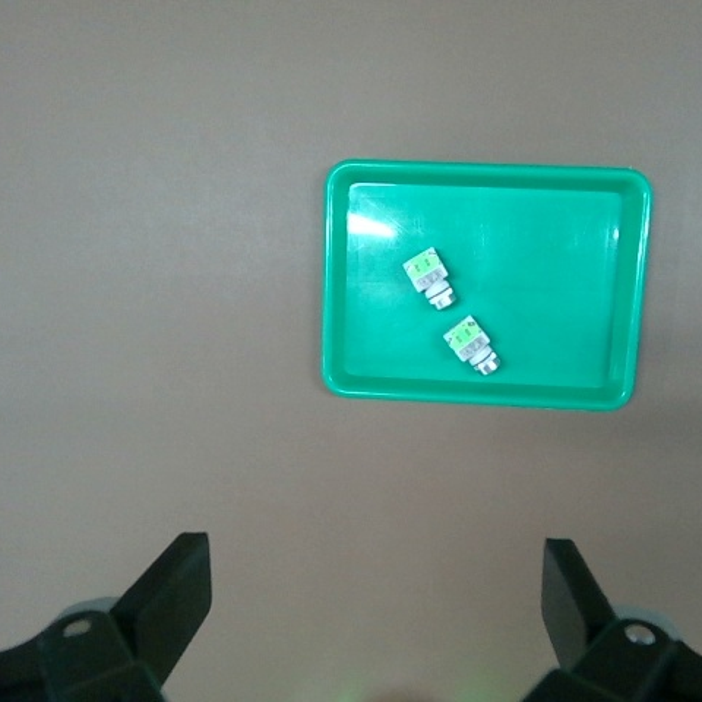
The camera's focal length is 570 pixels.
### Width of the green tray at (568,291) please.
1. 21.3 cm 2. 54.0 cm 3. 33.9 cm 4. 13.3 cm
3. 33.9 cm

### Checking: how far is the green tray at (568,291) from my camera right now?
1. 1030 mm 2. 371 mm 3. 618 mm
3. 618 mm

